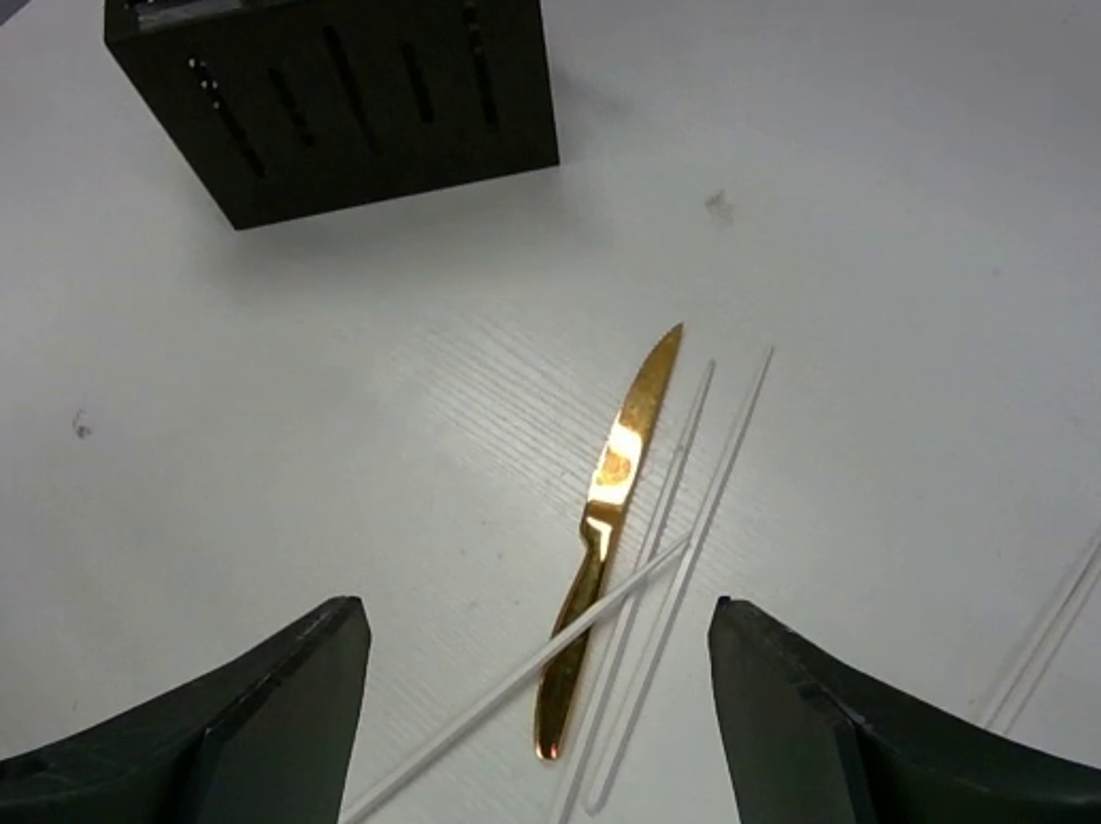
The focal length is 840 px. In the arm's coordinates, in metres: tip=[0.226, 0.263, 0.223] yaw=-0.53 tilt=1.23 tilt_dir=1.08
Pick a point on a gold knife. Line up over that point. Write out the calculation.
Gold knife: pixel (605, 526)
Where the gripper would land: (596, 737)
Error right in the image ≈ 0.007 m
Error up in the image ≈ 0.093 m
Image right, in the arm's axes = (cos(yaw), sin(yaw)) = (cos(-0.53), sin(-0.53)) = (0.863, -0.506)
Image up, in the arm's axes = (-sin(yaw), cos(yaw)) = (0.506, 0.863)
Move = error right × image right + error up × image up = 0.007 × (0.863, -0.506) + 0.093 × (0.506, 0.863) = (0.053, 0.077) m
New position = tip + move = (0.226, 0.263) + (0.053, 0.077) = (0.279, 0.340) m
Length of the move = √(0.053² + 0.077²) = 0.093 m
Lined up already (within 0.02 m)? 0.093 ≥ 0.02, so no
